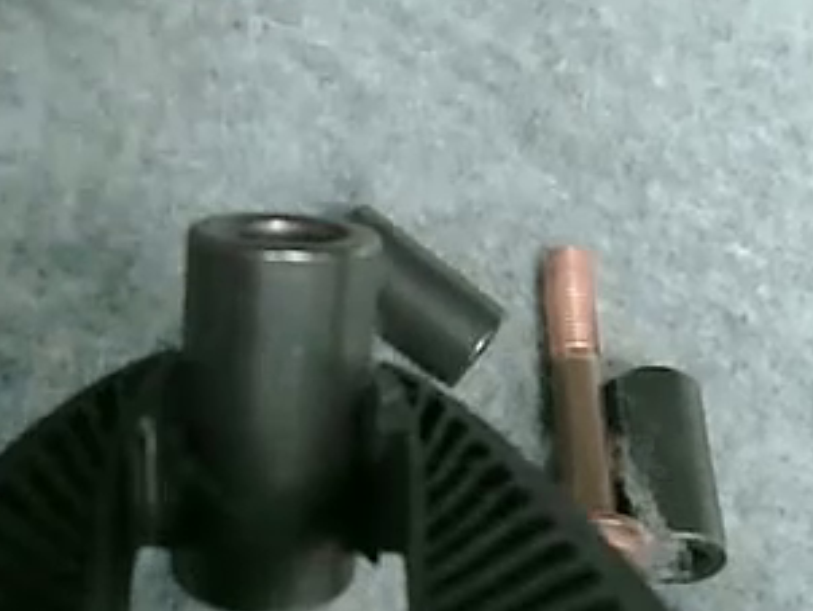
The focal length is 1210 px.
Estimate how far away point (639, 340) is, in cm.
24.1
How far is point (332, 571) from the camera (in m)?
0.12
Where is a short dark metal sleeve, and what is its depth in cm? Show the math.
Location: (658, 415)
Edge pixels: (646, 366), (689, 580)
Size in pixels = sqrt((689 - 646)^2 + (580 - 366)^2) = 218 px
Physical size: about 3.6 cm
Depth = focal length * physical size / size in pixels = 1210 * 3.6 / 218 = 20.0 cm
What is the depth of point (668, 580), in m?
0.20
